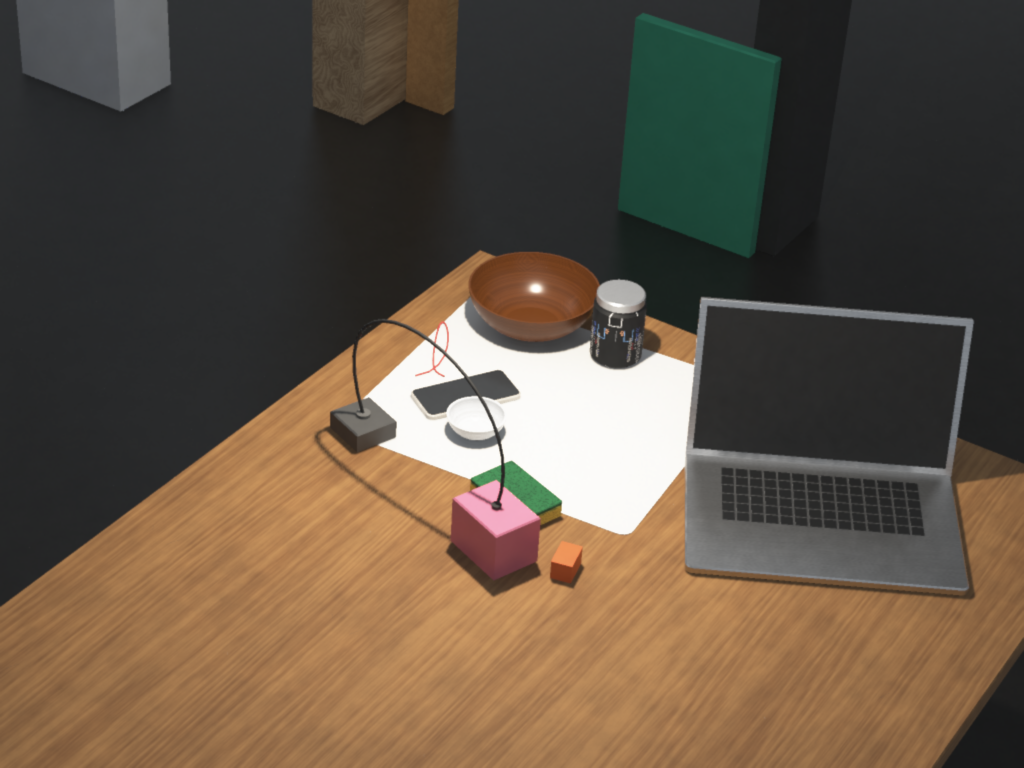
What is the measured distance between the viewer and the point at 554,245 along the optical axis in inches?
197.53

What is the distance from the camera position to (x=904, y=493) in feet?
9.434

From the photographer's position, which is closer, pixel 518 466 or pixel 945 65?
pixel 518 466

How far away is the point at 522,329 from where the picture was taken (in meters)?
3.081

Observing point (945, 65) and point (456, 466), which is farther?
point (945, 65)

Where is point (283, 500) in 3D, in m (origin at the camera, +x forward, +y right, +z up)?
(2.817, -0.298, -0.152)

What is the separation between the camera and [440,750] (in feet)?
8.068

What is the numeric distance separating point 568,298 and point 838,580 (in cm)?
69.7

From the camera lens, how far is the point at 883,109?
566.3 cm

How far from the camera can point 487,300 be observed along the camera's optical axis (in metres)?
3.192

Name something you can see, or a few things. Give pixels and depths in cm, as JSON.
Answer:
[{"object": "jar", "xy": [618, 324], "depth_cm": 305.3}, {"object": "bowl", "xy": [533, 295], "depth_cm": 322.8}]

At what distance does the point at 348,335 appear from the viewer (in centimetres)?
466.8

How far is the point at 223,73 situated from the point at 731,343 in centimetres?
305.0

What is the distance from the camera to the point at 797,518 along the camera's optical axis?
2.820 meters

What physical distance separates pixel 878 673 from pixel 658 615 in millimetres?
276

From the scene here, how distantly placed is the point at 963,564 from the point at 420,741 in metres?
0.764

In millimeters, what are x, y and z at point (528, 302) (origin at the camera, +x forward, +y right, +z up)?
(3222, 25, 122)
